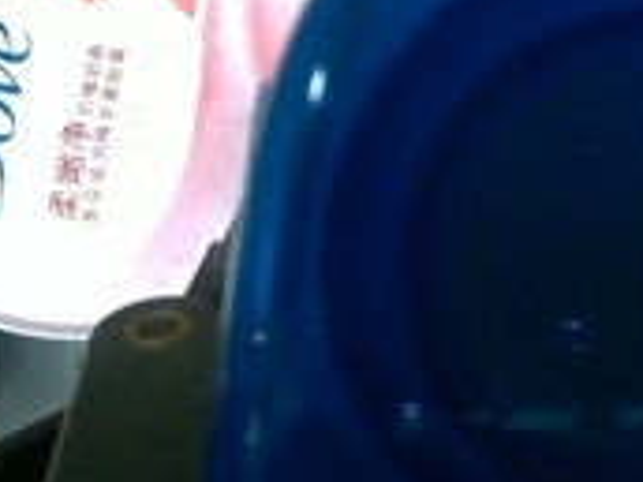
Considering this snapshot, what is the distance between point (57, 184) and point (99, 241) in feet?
0.040

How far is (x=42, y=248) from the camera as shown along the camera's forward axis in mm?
145

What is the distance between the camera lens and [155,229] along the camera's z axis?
0.144 meters

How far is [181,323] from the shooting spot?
0.082 meters

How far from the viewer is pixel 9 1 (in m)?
0.146

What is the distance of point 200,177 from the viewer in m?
0.144

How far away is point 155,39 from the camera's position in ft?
0.475

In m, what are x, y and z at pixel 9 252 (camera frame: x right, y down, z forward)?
(-0.053, 0.001, 0.145)

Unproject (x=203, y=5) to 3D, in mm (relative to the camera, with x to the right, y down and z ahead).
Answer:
(-21, -42, 145)

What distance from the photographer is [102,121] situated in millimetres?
145

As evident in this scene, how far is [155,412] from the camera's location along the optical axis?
6.9 cm

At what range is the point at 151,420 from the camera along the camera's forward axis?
0.223 feet

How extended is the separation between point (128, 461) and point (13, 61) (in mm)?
103

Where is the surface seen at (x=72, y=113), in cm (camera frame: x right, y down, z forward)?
(-4.3, -2.2, 14.5)

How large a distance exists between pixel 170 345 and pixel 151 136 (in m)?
0.073
